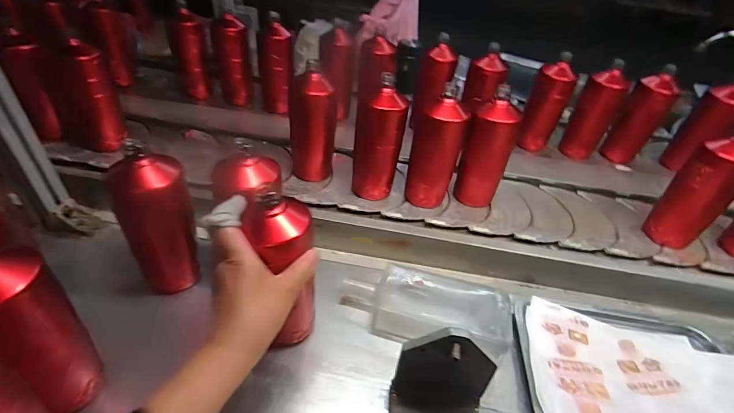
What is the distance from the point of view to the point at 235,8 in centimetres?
105.1

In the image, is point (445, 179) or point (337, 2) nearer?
point (445, 179)

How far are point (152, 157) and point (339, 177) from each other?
36.0 cm

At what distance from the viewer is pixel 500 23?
145.7 centimetres

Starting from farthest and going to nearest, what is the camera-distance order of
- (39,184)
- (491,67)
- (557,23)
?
1. (557,23)
2. (491,67)
3. (39,184)

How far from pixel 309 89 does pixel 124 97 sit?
0.74m

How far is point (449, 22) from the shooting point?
1.51 m

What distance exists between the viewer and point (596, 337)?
0.51 m

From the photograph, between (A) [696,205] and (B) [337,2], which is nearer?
(A) [696,205]

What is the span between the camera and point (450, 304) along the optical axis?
19.20 inches

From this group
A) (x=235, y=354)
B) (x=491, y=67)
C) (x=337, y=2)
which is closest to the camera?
(x=235, y=354)

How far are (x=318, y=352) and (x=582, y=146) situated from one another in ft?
2.50

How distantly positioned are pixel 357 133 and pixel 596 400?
19.68 inches

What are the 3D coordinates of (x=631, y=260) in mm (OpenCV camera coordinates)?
(439, 90, 619)

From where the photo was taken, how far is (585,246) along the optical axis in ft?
2.08

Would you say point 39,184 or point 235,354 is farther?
point 39,184

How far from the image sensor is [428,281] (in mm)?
516

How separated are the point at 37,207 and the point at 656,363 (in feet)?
2.95

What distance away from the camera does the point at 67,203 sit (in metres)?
0.59

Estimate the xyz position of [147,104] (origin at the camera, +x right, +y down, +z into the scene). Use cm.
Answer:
(-64.2, -30.0, 109.0)

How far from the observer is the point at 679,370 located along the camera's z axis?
491 millimetres

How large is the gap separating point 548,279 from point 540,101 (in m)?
0.41

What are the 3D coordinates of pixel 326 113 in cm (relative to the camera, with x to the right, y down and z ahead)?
(-7.0, -16.1, 64.4)
